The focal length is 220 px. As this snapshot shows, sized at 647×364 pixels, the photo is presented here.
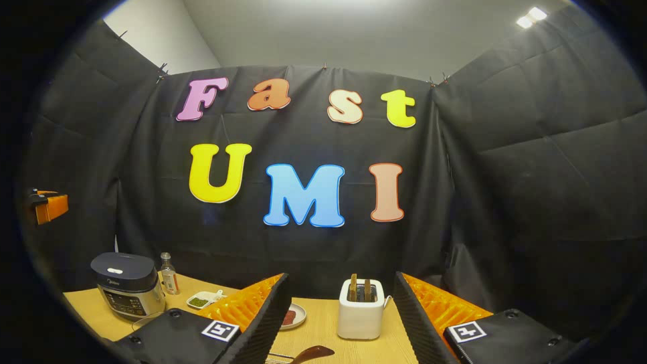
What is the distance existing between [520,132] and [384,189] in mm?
677

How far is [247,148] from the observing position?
973 millimetres

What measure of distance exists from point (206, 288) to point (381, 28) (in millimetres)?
2748

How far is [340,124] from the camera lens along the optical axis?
104.6 cm

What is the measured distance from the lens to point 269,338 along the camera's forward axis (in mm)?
81

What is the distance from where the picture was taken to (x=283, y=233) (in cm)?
92.4

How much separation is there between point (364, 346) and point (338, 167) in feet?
2.712

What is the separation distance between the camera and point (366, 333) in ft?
1.405

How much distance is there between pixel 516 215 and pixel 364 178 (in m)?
0.694

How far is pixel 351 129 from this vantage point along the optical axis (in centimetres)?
104.4

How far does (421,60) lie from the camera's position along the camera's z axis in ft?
6.392

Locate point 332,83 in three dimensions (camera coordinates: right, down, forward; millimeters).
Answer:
(41, -639, 1106)

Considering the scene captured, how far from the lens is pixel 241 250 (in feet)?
2.927

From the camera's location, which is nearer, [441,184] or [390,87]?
[441,184]

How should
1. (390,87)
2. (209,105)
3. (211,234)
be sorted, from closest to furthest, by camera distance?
(211,234), (209,105), (390,87)

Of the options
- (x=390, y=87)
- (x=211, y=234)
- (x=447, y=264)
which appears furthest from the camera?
(x=390, y=87)

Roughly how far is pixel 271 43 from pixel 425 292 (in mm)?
2884

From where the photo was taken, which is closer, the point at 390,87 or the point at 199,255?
the point at 199,255

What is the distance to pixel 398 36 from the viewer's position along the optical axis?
1661 mm

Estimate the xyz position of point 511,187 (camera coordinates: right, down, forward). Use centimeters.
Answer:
(64.4, 1.8, 52.0)

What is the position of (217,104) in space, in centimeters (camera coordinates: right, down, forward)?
(-61.1, -49.5, 102.0)

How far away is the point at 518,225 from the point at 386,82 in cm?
113.2
